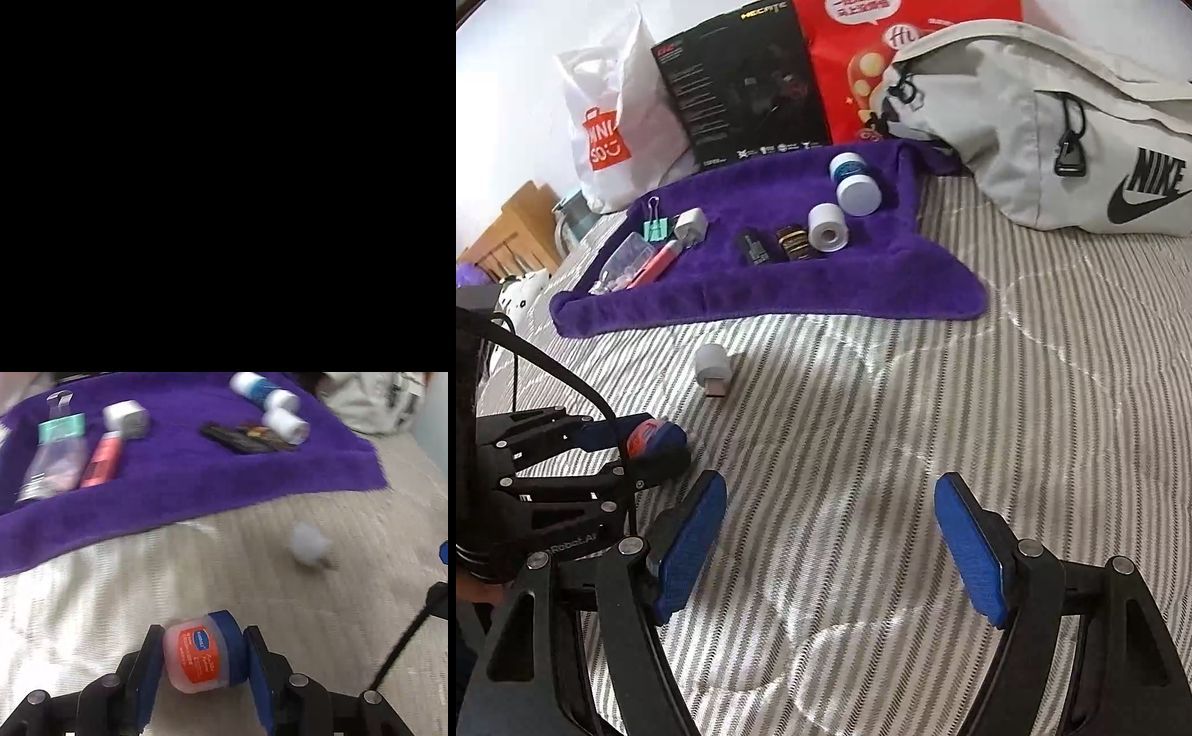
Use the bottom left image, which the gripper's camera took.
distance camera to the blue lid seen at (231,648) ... 103 millimetres.
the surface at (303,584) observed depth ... 159 millimetres.
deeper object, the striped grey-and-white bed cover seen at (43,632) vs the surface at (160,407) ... The surface at (160,407).
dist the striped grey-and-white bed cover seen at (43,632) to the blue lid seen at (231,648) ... 108 millimetres.
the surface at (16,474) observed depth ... 144 millimetres.
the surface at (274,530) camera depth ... 178 millimetres.
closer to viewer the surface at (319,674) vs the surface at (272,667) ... The surface at (272,667).
